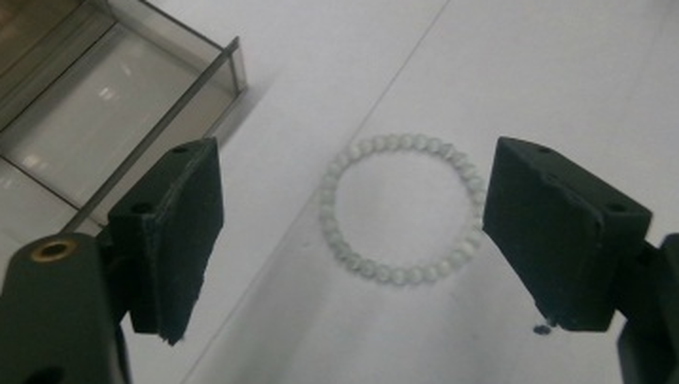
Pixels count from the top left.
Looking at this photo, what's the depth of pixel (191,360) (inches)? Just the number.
5.3
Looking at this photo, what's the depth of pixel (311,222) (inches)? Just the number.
6.1
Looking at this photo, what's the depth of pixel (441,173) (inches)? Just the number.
6.5
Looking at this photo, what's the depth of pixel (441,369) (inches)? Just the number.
5.5
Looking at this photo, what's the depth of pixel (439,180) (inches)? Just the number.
6.4
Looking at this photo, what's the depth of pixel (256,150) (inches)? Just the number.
6.4
